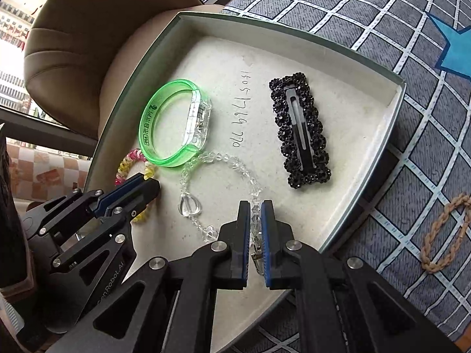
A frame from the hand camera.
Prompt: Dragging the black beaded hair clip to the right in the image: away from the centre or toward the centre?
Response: away from the centre

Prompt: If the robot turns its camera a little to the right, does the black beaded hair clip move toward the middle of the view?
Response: yes

